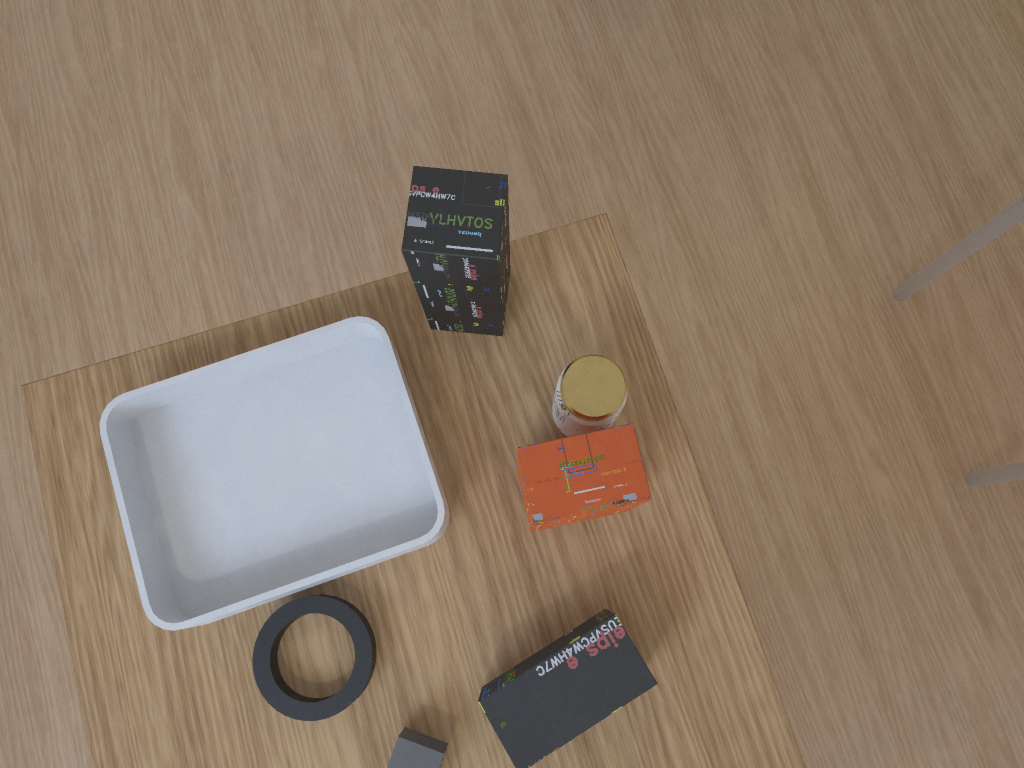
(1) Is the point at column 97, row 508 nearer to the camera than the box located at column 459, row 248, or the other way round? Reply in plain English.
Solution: The closer one is the box located at column 459, row 248.
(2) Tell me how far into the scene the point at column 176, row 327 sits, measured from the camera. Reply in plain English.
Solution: Around 162.1 cm.
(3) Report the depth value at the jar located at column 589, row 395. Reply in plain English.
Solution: It's 68.5 cm away.
